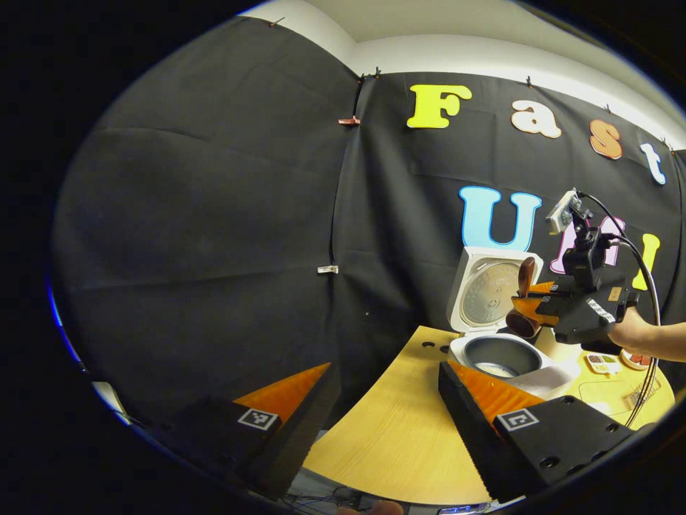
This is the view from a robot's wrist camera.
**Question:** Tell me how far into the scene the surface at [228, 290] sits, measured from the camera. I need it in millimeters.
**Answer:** 605 mm

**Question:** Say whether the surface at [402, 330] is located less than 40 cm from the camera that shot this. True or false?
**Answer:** false

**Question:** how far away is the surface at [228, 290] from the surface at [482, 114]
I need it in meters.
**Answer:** 1.182 m

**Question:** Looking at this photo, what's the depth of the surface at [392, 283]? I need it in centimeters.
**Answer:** 93.4 cm

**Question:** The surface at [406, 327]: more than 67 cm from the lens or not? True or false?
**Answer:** true

